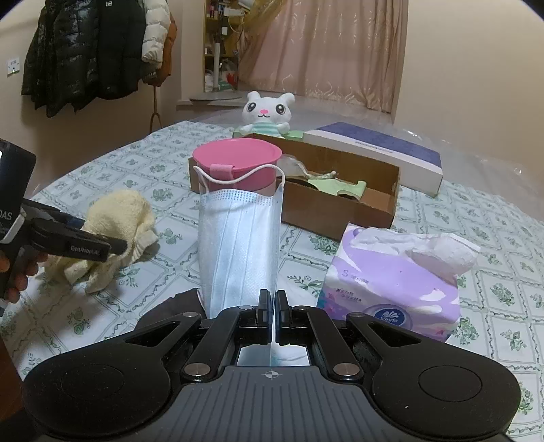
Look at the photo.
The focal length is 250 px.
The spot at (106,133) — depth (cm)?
119.4 cm
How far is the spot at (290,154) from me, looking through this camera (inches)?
21.3 in
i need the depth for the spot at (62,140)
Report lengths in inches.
36.3 in
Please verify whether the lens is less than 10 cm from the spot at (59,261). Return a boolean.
false
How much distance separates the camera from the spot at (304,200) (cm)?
34.2 cm
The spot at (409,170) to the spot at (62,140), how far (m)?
1.509 m
